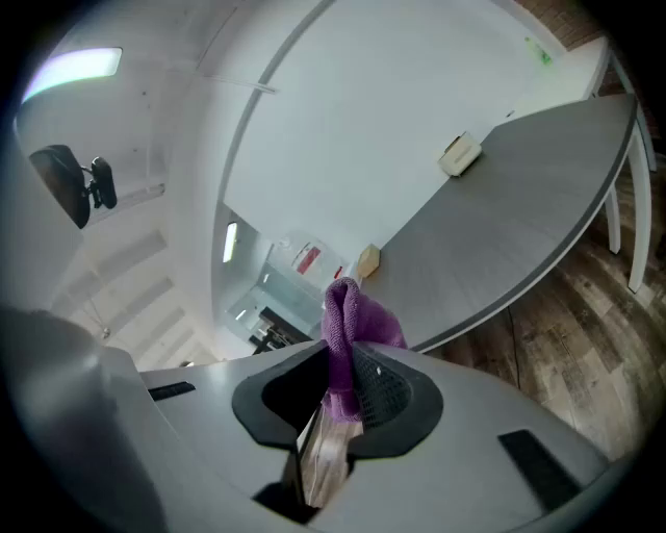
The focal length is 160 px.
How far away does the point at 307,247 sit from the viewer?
95.7 cm

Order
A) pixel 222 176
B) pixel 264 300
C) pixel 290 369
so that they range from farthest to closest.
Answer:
pixel 264 300 → pixel 222 176 → pixel 290 369

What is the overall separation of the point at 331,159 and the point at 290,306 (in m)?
4.351

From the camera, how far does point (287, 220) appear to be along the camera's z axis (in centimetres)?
112.9

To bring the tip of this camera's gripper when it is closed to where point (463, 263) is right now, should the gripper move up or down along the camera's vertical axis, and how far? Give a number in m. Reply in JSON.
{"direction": "up", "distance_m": 0.051}

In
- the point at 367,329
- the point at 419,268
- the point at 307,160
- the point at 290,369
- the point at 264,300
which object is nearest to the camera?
the point at 290,369

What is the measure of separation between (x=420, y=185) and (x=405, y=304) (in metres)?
0.707

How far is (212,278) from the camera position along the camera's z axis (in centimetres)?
191.6

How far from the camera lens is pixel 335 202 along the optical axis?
96.7 centimetres

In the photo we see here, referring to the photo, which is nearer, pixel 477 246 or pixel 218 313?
pixel 477 246

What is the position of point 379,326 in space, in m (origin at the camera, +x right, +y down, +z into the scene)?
(0.030, 0.047, 0.109)

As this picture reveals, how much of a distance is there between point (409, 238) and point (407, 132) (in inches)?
22.92

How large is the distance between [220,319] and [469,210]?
14.690ft

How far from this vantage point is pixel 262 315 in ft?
6.389

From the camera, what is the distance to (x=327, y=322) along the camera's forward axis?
0.346 feet

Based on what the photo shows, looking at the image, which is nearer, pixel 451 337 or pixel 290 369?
pixel 290 369

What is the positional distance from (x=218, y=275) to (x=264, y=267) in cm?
194.4

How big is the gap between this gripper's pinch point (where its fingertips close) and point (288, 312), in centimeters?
489.9

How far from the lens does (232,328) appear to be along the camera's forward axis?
11.593ft

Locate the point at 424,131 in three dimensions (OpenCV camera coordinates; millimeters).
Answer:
(453, -693, 621)

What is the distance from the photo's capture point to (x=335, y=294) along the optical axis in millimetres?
110

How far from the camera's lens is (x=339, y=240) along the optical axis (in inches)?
42.96

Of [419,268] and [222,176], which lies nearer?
[419,268]

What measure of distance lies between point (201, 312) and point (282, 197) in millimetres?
3471

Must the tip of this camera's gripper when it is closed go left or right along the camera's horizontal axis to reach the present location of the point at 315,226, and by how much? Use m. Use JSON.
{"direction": "left", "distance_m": 0.151}

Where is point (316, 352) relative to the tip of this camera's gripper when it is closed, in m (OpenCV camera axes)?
(-0.006, 0.001, -0.020)

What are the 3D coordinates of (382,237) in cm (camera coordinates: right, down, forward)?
(28.8, -16.4, 99.3)
